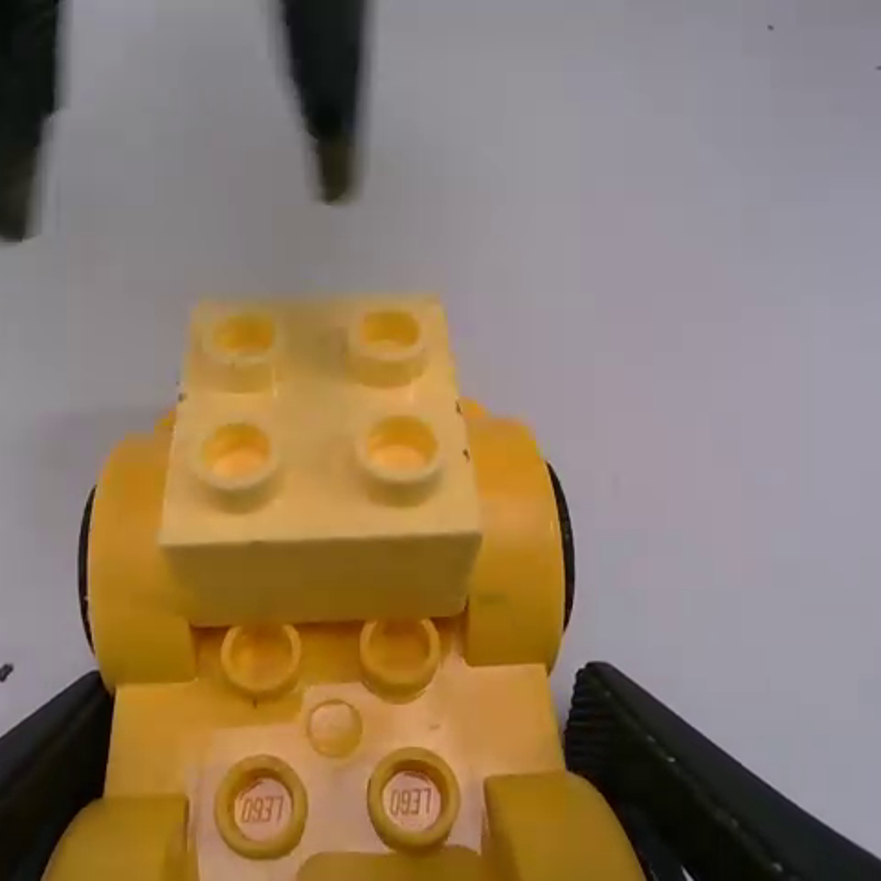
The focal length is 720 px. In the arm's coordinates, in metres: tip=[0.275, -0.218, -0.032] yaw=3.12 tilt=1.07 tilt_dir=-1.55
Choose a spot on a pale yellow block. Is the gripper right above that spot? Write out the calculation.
Pale yellow block: at (322, 579)
Spot straight below the gripper: (349, 707)
Offset right in the image ~ -0.001 m
Offset up in the image ~ 0.006 m
Image right, in the arm's axes = (cos(yaw), sin(yaw)) = (cos(3.12), sin(3.12)) = (-1.000, 0.022)
Image up, in the arm's axes = (-sin(yaw), cos(yaw)) = (-0.022, -1.000)
Move = offset right * image right + offset up * image up = -0.001 * (-1.000, 0.022) + 0.006 * (-0.022, -1.000) = (0.001, -0.006) m
New position = tip + move = (0.275, -0.218) + (0.001, -0.006) = (0.276, -0.224) m
Distance to move = sqrt(0.001**2 + (-0.006)**2) = 0.006 m
Lined up (within 0.02 m)? 0.006 < 0.02, so yes
